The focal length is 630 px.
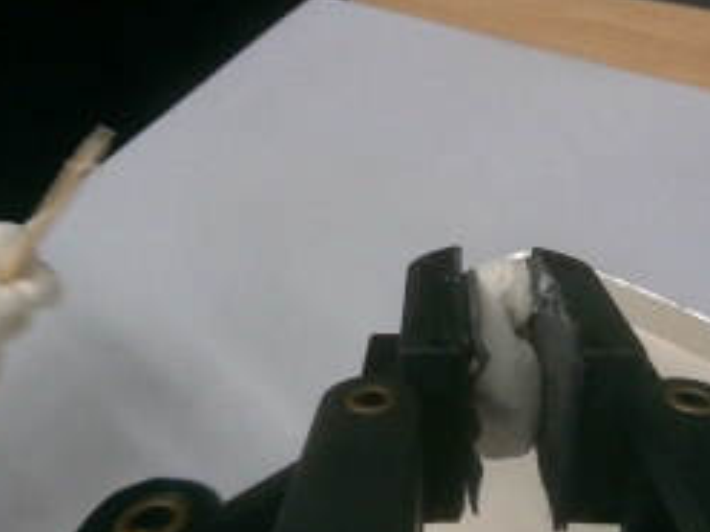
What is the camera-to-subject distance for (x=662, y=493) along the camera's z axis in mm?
62

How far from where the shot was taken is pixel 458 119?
1.216ft

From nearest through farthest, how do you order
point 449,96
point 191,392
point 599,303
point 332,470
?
point 332,470 < point 599,303 < point 191,392 < point 449,96

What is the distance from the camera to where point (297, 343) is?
309 mm

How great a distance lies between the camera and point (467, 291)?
4.09 inches

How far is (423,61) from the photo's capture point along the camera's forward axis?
42.1 cm

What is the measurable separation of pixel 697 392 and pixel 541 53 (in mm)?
356

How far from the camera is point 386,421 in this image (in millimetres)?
69

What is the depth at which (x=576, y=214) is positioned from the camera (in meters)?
0.30

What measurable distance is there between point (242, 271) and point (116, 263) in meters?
0.09

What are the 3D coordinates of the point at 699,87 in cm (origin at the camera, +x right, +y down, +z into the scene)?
(20.1, -10.4, 34.2)

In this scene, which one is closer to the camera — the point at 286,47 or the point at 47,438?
the point at 47,438

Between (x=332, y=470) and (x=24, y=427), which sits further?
(x=24, y=427)

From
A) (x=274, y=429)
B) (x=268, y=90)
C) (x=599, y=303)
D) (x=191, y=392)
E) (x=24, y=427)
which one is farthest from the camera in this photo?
(x=268, y=90)

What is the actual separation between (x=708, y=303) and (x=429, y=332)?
0.692ft

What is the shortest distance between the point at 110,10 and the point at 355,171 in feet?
1.29

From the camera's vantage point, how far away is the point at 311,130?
414 mm

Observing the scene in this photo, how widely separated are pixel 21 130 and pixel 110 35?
123 mm

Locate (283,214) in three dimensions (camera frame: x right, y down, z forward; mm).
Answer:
(-40, -30, 373)

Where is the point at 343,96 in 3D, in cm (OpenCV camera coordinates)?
(-0.6, -11.4, 42.6)

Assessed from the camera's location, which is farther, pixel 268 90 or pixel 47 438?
pixel 268 90

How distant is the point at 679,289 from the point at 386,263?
140 millimetres

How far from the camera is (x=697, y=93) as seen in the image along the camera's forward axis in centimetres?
31.6
